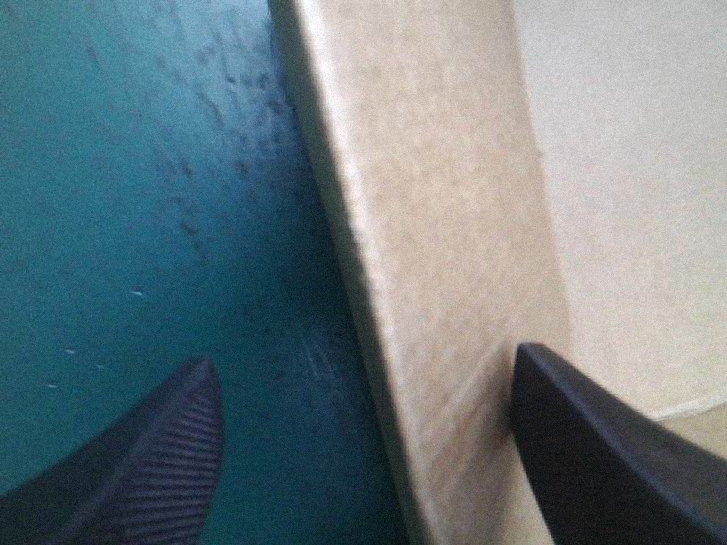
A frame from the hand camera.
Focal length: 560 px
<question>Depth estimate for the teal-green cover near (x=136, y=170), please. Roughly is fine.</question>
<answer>around 184 mm</answer>
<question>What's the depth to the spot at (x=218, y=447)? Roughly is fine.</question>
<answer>around 115 mm</answer>
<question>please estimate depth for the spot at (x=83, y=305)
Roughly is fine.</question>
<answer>around 189 mm</answer>
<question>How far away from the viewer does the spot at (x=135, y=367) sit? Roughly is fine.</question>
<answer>around 195 mm</answer>
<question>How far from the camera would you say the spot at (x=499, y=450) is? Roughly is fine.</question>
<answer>around 120 mm</answer>
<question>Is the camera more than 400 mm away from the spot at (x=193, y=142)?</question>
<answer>nope</answer>
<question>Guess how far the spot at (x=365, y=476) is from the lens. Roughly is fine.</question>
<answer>around 212 mm</answer>
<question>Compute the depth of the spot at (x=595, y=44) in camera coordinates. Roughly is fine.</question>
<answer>around 187 mm</answer>
